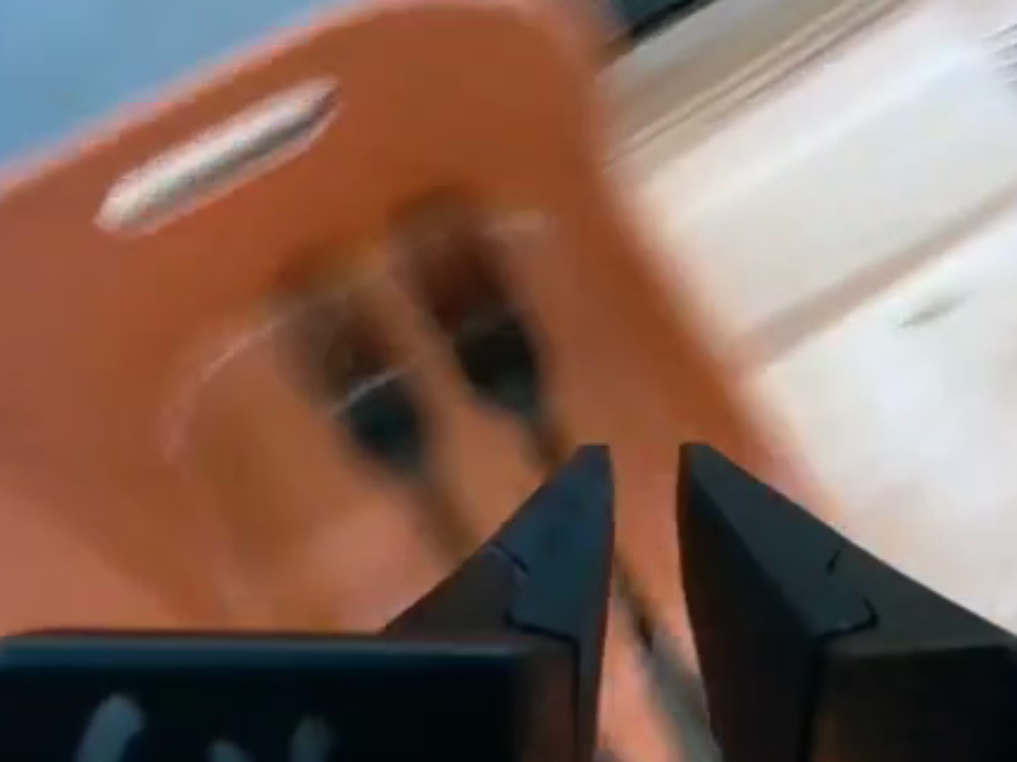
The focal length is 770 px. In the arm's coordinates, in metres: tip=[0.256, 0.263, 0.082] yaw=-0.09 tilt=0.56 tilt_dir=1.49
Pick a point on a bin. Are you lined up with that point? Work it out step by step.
Bin: at (53, 389)
Spot straight below the gripper: (624, 494)
Error right in the picture ≈ -0.121 m
Error up in the picture ≈ 0.020 m
Picture right, in the arm's axes = (cos(yaw), sin(yaw)) = (cos(-0.09), sin(-0.09)) = (0.996, -0.090)
Picture up, in the arm's axes = (-sin(yaw), cos(yaw)) = (0.090, 0.996)
Move = error right × picture right + error up × picture up = -0.121 × (0.996, -0.090) + 0.020 × (0.090, 0.996) = (-0.119, 0.031) m
Goal = tip + move = (0.256, 0.263) + (-0.119, 0.031) = (0.137, 0.294) m
Length of the move = √((-0.119)² + 0.031²) = 0.123 m
Lined up (within 0.02 m)? 0.123 ≥ 0.02, so no
